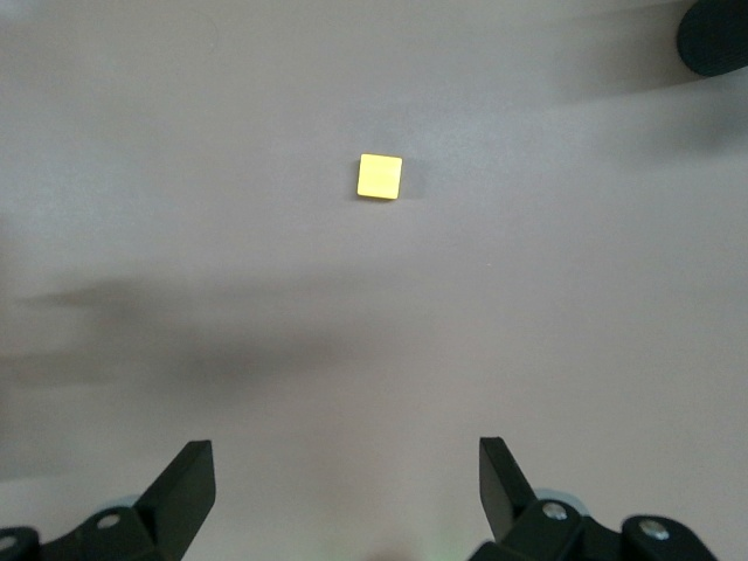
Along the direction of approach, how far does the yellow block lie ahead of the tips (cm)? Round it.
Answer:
Around 40 centimeters
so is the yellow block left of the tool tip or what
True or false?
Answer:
False
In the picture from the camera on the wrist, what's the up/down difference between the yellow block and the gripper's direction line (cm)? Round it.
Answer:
Up: 15 centimeters
